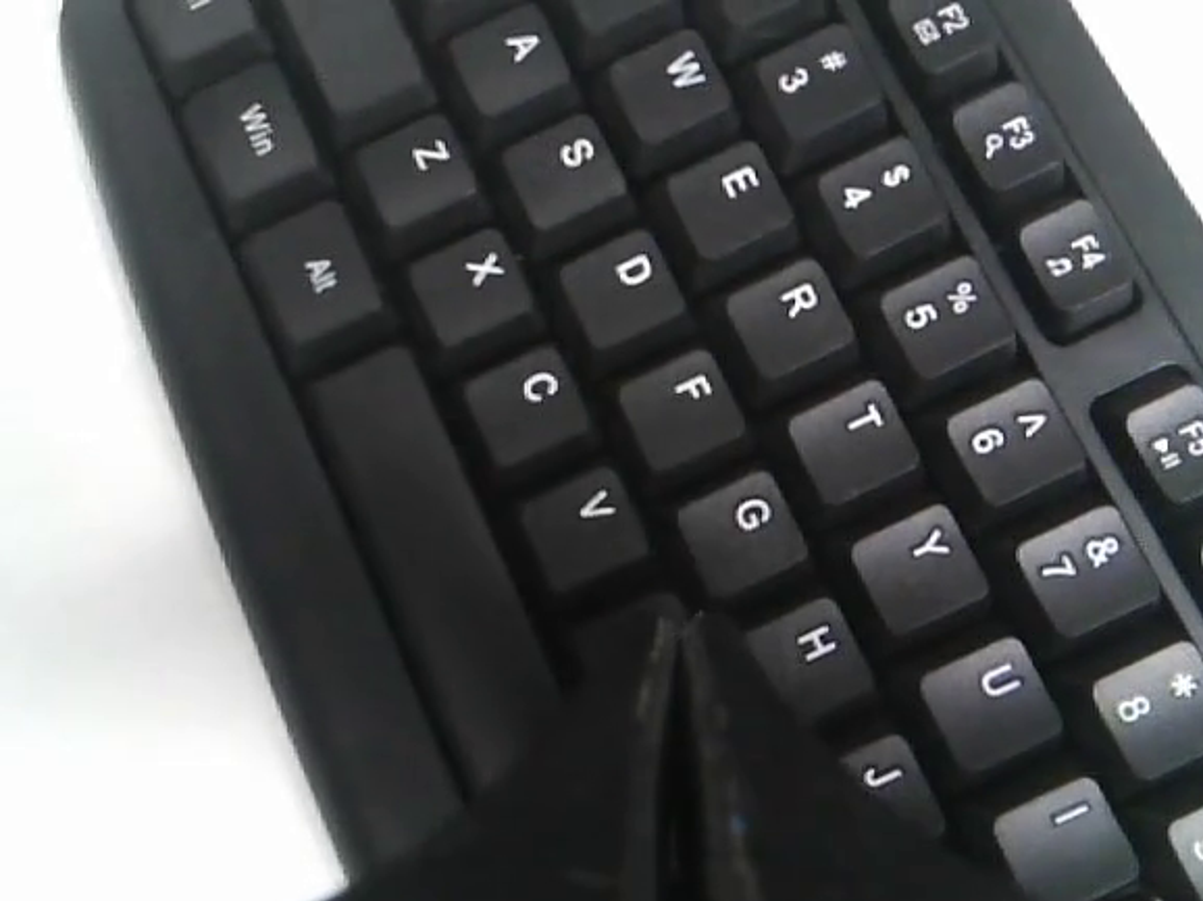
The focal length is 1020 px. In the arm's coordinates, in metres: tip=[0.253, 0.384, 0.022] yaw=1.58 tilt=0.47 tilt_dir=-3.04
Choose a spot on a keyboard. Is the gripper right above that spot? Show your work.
Keyboard: at (575, 321)
Going straight down, the gripper lands at: (678, 726)
Error right in the image ≈ -0.015 m
Error up in the image ≈ 0.055 m
Image right, in the arm's axes = (cos(yaw), sin(yaw)) = (cos(1.58), sin(1.58)) = (-0.009, 1.000)
Image up, in the arm's axes = (-sin(yaw), cos(yaw)) = (-1.000, -0.009)
Move = error right × image right + error up × image up = -0.015 × (-0.009, 1.000) + 0.055 × (-1.000, -0.009) = (-0.055, -0.015) m
New position = tip + move = (0.253, 0.384) + (-0.055, -0.015) = (0.198, 0.369) m
Distance to move = √((-0.055)² + (-0.015)²) = 0.057 m
Lined up (within 0.02 m)? 0.057 ≥ 0.02, so no
